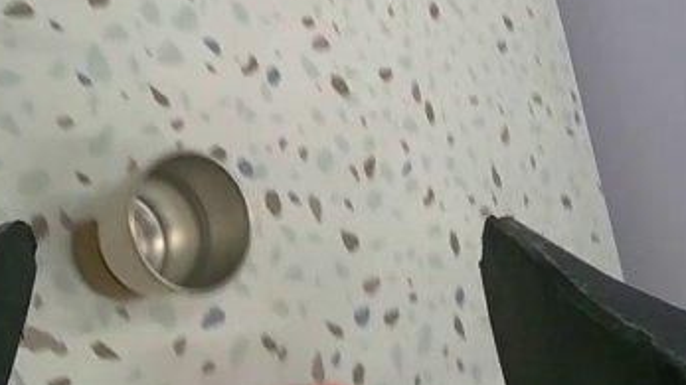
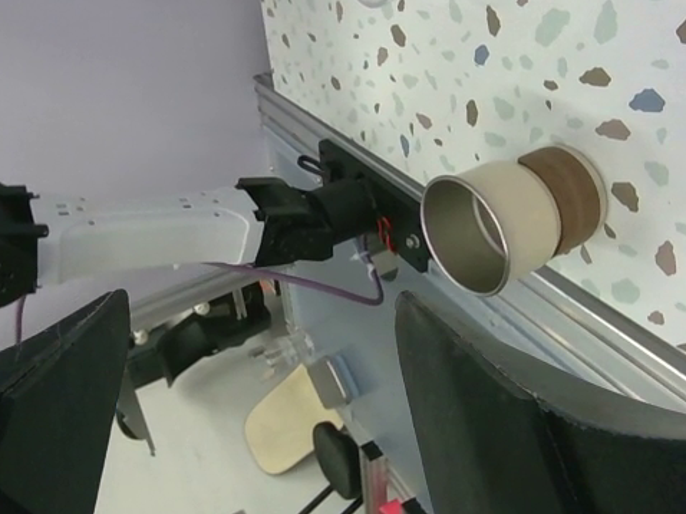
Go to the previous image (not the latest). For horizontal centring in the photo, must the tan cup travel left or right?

Right.

